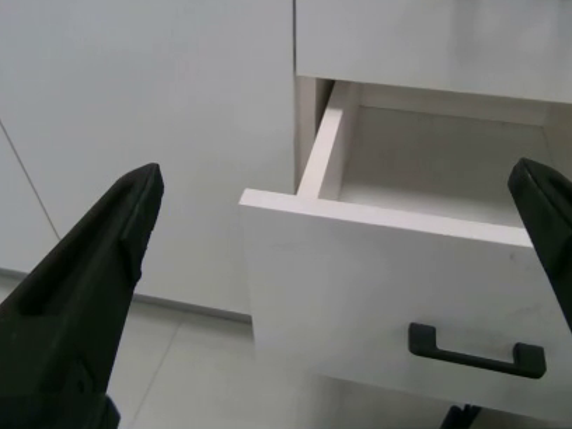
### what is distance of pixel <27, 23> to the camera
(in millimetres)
Estimated at 453 mm.

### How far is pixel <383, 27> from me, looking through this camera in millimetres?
I'd say 384 mm.

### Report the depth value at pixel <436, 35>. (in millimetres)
Close to 380 mm.

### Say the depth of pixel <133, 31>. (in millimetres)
Roughly 434 mm.

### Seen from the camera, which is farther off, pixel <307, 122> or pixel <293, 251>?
Pixel <307, 122> is further.

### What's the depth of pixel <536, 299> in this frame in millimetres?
That's 289 mm.

